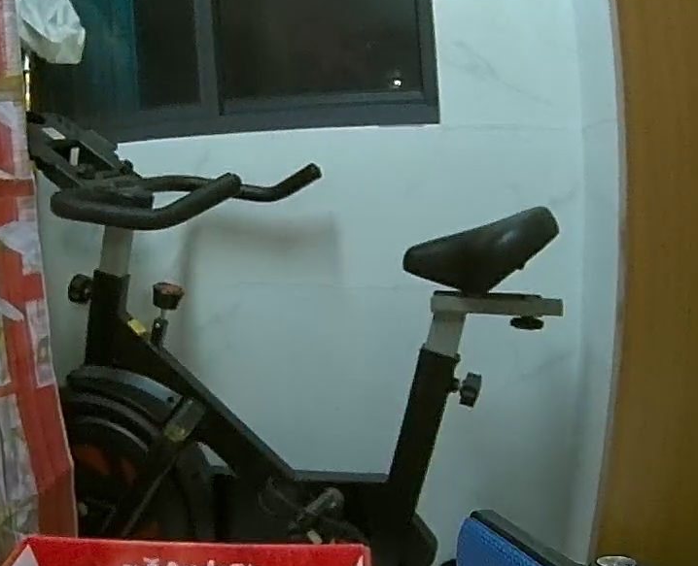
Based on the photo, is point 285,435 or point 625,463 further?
point 285,435

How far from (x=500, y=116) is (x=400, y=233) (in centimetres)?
30.0

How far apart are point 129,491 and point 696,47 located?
3.834 ft

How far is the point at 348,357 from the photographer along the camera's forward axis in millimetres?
1462

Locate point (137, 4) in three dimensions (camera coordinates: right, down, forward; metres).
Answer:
(-0.495, -0.698, 1.650)

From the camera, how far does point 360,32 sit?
1.499 metres

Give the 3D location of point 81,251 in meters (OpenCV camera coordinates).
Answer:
(-0.524, -0.066, 1.367)

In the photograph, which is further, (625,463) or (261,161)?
(261,161)

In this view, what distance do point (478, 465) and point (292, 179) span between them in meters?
0.675

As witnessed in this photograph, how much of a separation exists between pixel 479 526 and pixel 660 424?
2.328 feet

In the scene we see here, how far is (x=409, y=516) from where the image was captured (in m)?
1.178

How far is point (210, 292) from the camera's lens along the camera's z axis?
1.514 m

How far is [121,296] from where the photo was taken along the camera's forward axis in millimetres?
1247

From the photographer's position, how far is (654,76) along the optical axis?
0.686 metres

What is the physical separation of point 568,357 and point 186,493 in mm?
766

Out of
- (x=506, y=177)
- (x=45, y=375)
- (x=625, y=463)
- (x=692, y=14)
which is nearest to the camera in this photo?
(x=692, y=14)

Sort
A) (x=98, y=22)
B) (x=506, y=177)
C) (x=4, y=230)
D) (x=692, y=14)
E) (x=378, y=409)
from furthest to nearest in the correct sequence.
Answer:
(x=98, y=22) → (x=378, y=409) → (x=506, y=177) → (x=4, y=230) → (x=692, y=14)

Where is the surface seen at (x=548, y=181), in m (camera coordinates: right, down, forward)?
(0.378, -0.193, 1.326)

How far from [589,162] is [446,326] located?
1.409 feet

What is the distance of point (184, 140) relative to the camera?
1485 millimetres

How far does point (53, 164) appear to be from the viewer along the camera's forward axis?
1130 mm

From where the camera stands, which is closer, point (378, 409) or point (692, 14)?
point (692, 14)

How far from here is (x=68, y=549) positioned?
578 millimetres
